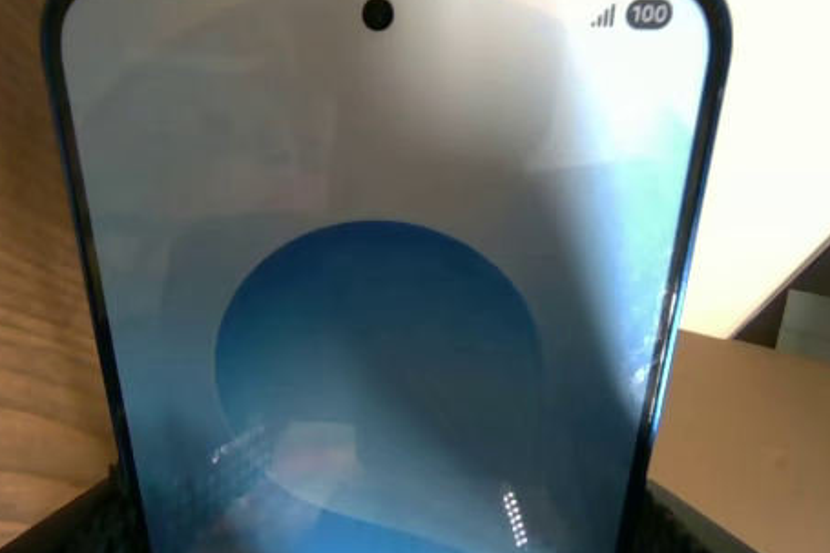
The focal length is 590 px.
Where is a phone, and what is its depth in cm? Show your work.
Position in the image: (387, 157)
Endpoints: (92, 302), (679, 302)
Apparent span = 679 − 92 = 587 px
Actual span ≈ 7.1 cm
Depth = focal length × actual span / apparent span = 590 × 7.1 / 587 = 7.1 cm
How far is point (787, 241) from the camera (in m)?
0.51
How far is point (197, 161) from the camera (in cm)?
6.6
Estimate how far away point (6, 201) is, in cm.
22.3
